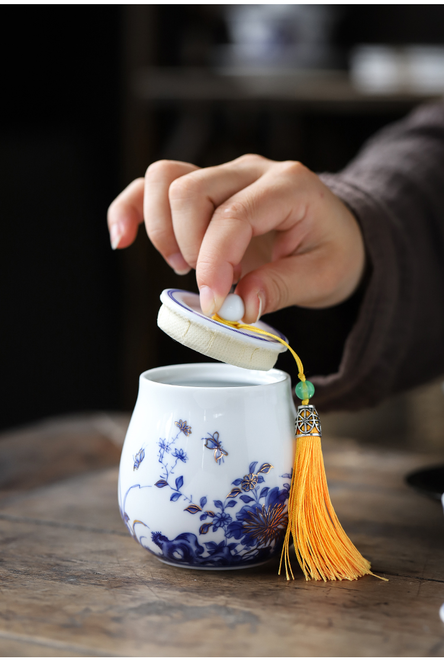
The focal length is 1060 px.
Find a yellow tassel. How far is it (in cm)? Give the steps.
Position in the image: (314, 505)
Opposite edges: (268, 332), (333, 578)
Apparent size = sqrt((333 - 268)^2 + (578 - 332)^2) = 254 px
Actual size ≈ 11.8 cm
Distance from the camera = focal length * actual size / apparent size = 1060 * 11.8 / 254 = 49.2 cm
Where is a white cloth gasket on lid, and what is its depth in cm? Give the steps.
Position in the image: (215, 333)
Opposite edges: (160, 307), (276, 360)
Apparent size = sqrt((276 - 160)^2 + (360 - 307)^2) = 128 px
Actual size ≈ 5.7 cm
Distance from the camera = focal length * actual size / apparent size = 1060 * 5.7 / 128 = 47.2 cm
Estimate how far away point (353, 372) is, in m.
0.64
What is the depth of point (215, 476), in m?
0.47
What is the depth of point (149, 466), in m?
0.49
